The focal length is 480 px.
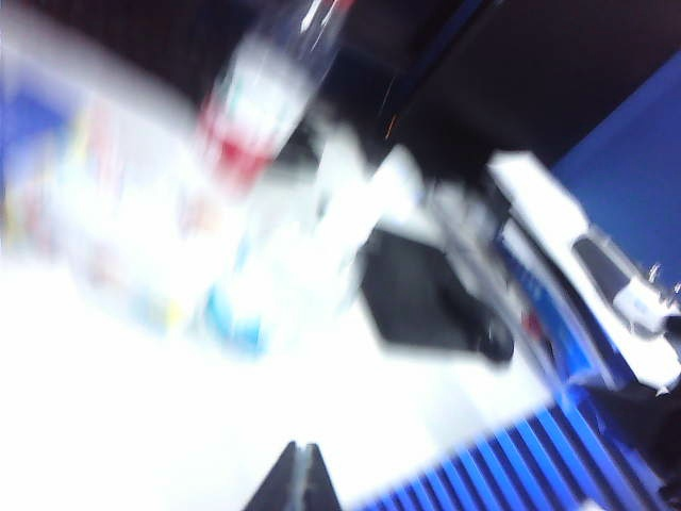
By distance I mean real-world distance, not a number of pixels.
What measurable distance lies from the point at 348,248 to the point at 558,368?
462mm

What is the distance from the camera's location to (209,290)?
0.994 feet

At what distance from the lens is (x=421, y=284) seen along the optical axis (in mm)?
582

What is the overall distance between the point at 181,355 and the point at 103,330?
0.046 metres

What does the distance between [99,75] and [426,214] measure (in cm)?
49.3

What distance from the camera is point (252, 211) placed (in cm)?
44.5

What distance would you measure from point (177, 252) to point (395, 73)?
576 mm

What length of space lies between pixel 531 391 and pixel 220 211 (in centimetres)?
47.6

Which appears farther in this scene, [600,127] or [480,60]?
[600,127]

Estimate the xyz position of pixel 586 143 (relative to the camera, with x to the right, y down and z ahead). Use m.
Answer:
(0.414, -0.199, 0.847)

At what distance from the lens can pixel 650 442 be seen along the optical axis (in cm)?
35.3

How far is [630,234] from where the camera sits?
820mm

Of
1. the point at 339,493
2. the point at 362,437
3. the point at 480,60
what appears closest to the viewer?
the point at 339,493

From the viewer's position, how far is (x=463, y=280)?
2.237 ft

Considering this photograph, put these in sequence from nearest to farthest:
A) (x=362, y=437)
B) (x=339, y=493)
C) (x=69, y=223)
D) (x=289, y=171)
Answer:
(x=69, y=223) < (x=339, y=493) < (x=362, y=437) < (x=289, y=171)

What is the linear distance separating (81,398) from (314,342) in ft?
0.588

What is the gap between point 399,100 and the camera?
0.730 metres

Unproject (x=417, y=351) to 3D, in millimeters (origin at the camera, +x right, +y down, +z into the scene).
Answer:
(67, 94, 478)

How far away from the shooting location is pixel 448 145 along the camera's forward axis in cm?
79.2

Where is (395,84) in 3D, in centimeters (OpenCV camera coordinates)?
(7.0, -26.5, 74.5)

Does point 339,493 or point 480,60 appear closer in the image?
point 339,493

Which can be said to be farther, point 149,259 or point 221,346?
point 221,346

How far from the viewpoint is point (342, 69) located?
778mm
